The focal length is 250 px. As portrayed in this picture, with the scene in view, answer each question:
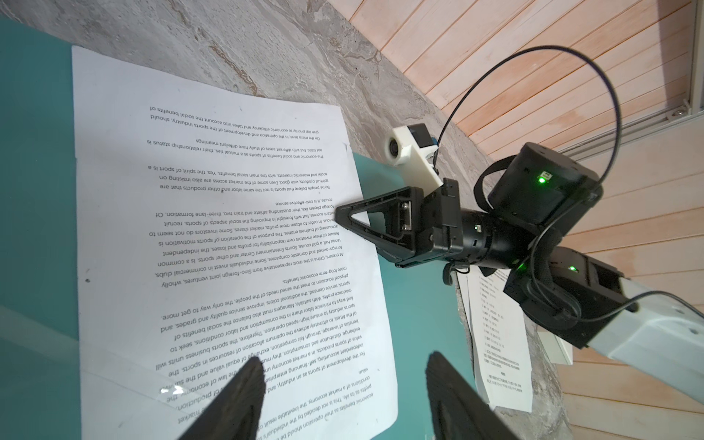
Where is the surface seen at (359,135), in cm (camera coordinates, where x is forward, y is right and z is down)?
(33.7, 2.1, -11.7)

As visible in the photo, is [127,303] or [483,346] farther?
[483,346]

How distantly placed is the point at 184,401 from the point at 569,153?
3.260 ft

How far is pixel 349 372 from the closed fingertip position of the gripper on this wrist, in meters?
0.156

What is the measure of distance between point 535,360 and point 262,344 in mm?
619

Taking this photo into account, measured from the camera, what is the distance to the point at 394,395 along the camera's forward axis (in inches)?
10.09

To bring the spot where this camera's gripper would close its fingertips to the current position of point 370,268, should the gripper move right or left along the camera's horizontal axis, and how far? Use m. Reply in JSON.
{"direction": "right", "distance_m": 0.030}

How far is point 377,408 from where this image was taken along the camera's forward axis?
0.785 ft

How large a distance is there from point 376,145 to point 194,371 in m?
0.313

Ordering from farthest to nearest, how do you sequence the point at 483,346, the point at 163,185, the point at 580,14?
the point at 580,14 → the point at 483,346 → the point at 163,185

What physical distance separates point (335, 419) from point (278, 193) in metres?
0.192

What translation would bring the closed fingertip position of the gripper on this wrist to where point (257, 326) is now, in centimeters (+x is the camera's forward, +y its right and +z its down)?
(9.6, -6.6, 2.1)

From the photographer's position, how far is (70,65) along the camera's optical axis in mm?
159

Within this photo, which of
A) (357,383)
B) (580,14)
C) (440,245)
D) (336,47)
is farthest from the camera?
(580,14)

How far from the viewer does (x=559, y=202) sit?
21.0cm

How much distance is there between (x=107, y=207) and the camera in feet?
0.501

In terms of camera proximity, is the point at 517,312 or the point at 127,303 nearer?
the point at 127,303

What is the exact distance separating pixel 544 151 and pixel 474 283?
0.269 m

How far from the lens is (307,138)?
0.273 m

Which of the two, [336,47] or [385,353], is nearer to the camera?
[385,353]

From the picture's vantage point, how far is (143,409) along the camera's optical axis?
0.140 meters

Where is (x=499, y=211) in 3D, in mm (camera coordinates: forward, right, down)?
(241, 152, -14)

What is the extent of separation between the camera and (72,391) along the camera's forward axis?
126 mm

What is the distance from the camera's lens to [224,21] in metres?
0.244

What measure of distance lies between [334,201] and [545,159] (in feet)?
0.631

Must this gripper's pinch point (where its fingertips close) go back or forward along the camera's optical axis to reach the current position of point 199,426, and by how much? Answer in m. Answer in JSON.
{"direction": "back", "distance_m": 0.031}

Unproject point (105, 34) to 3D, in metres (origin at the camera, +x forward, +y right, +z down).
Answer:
(0.177, -0.171, -0.130)
